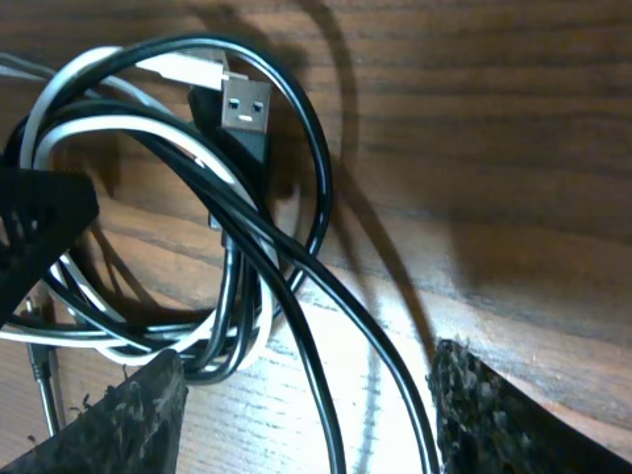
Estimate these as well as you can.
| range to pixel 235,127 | 11 centimeters |
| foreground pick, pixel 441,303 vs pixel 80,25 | pixel 441,303 |
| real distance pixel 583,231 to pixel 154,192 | 13 centimeters |
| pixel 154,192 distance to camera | 14 centimeters |
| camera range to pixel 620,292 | 10 centimeters |
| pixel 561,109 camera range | 10 centimeters |
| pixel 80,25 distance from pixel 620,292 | 18 centimeters |
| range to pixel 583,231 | 10 centimeters |
